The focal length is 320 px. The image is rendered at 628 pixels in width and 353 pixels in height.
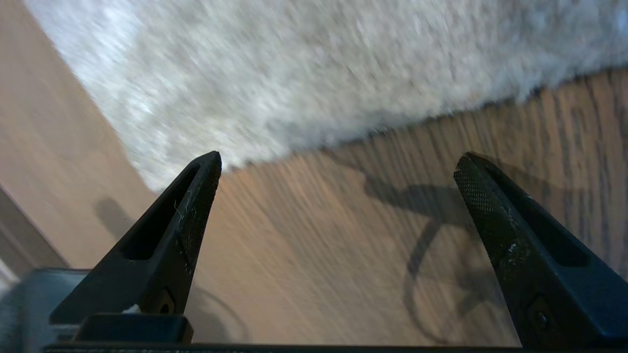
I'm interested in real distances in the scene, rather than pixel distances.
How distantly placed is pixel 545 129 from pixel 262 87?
0.366 ft

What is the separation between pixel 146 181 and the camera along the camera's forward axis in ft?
0.864

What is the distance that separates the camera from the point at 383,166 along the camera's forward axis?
0.143 meters

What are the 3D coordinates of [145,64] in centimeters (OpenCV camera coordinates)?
(-9.5, -6.5, 17.8)

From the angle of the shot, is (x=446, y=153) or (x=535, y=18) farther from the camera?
(x=446, y=153)

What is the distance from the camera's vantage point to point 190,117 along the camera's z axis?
0.182 metres

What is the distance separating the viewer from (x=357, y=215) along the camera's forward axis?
0.167 m

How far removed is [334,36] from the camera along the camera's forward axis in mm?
116

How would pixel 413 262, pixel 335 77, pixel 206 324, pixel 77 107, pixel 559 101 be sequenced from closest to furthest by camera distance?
1. pixel 559 101
2. pixel 335 77
3. pixel 413 262
4. pixel 77 107
5. pixel 206 324

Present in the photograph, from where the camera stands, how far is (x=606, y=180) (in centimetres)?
10.3

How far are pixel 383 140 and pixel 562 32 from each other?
0.068 m

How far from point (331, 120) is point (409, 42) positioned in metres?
0.046

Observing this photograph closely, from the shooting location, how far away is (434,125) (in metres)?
0.122

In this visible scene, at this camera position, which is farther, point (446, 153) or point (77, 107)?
point (77, 107)

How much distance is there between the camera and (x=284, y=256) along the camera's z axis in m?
0.220

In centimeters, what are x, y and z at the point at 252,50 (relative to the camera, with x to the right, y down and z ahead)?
(-2.7, -5.6, 13.7)

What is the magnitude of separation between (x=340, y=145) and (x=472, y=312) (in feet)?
0.358

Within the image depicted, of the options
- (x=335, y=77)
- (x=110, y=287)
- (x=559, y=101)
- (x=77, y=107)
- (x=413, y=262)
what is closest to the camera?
(x=110, y=287)

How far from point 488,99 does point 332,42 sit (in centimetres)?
5.9

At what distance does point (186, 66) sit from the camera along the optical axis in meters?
0.162

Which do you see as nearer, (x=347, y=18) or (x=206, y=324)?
(x=347, y=18)

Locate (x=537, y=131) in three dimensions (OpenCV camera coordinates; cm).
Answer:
(7.6, -1.6, 10.6)

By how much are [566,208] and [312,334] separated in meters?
0.208
